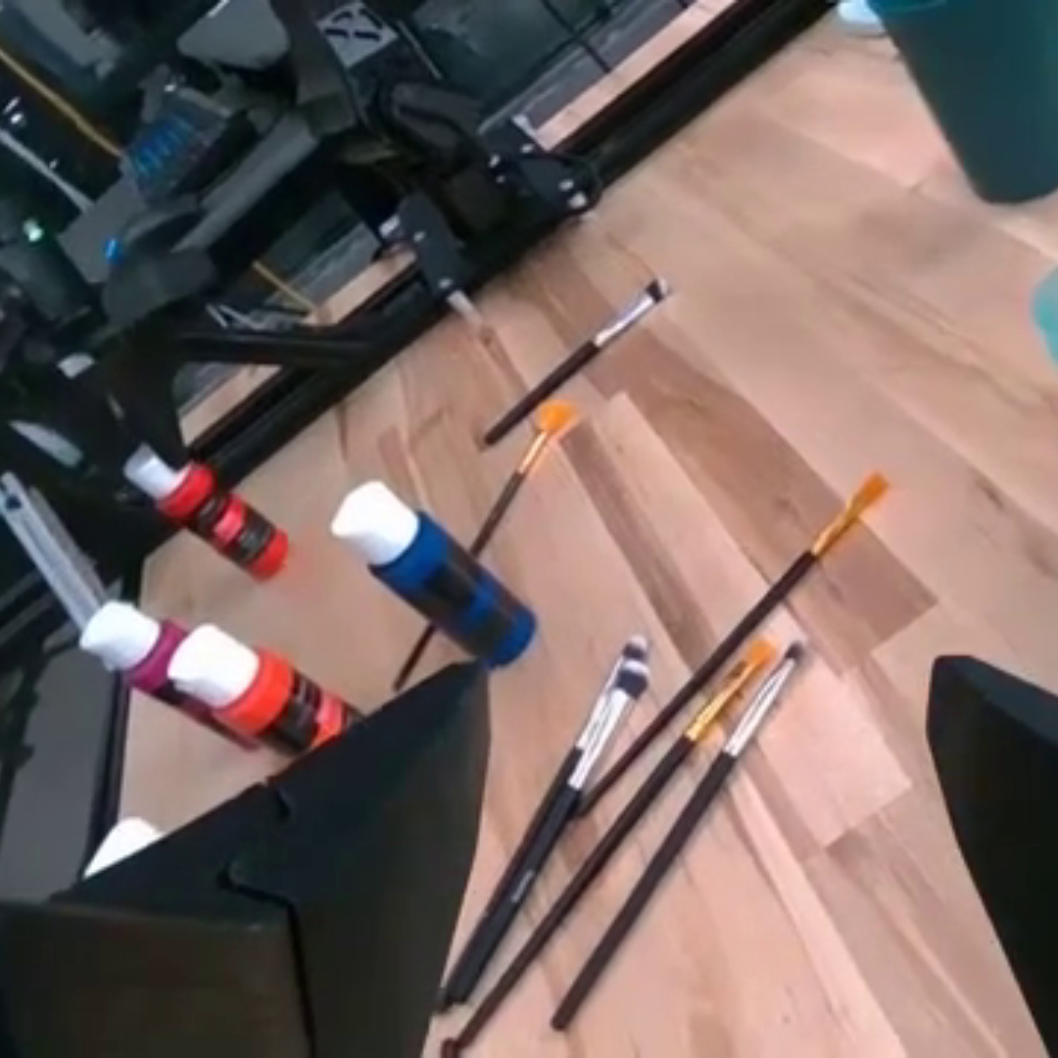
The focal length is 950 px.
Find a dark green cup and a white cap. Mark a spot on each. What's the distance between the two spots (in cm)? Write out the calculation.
Dark green cup: pixel (991, 54), depth ≈ 37.2 cm
White cap: pixel (377, 524), depth ≈ 37.1 cm
Offset in the image plane ≈ 30.4 cm
Depth offset = 37.2 - 37.1 = 0.1 cm
Straight-line distance = sqrt(offset in the image plane^2 + depth offset^2) = sqrt(30.4^2 + 0.1^2) = 30.4 cm
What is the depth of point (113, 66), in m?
3.018
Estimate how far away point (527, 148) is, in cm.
69.7
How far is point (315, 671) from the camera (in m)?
0.500
